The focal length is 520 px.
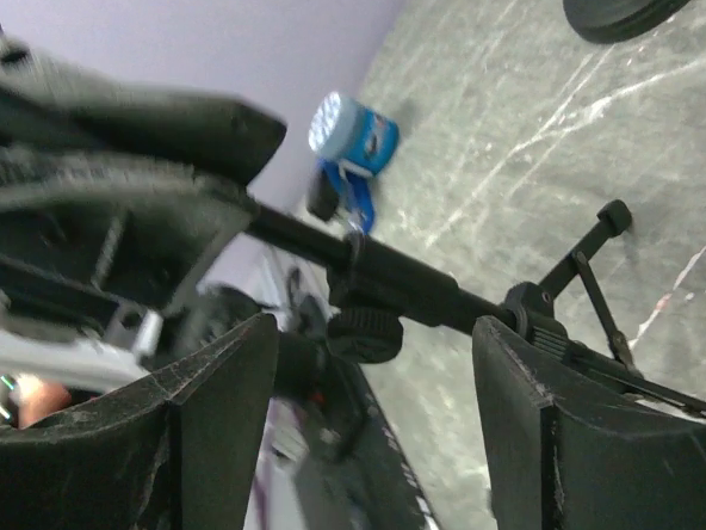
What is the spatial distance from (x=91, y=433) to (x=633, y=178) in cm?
28.3

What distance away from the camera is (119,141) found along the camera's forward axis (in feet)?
0.395

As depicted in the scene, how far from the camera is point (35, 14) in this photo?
551 millimetres

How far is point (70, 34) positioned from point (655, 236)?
1.955 ft

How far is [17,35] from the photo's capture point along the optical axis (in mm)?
555

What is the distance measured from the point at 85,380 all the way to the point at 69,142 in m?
0.565

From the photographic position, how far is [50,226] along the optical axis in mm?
151

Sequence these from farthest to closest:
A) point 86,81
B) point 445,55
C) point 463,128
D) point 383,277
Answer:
point 445,55
point 463,128
point 383,277
point 86,81

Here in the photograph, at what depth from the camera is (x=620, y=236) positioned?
0.872 ft

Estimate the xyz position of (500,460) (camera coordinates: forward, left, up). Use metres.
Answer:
(0.101, -0.029, -0.039)

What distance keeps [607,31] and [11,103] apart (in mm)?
319

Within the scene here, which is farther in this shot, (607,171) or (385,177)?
(385,177)

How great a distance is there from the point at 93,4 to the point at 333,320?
56.5 centimetres

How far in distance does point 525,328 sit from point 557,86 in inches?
9.30

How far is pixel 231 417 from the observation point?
0.108 meters

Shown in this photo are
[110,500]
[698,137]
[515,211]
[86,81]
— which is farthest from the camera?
[515,211]

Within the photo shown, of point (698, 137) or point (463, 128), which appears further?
point (463, 128)

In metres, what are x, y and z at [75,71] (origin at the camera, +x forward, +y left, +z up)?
(0.124, 0.064, 0.045)

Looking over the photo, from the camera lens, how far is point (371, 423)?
1.326 ft

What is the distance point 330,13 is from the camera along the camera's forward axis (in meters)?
0.623

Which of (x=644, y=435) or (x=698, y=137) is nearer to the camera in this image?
(x=644, y=435)

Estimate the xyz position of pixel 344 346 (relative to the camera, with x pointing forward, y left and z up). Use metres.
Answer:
(0.151, 0.002, -0.024)

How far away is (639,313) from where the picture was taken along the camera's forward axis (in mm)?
243
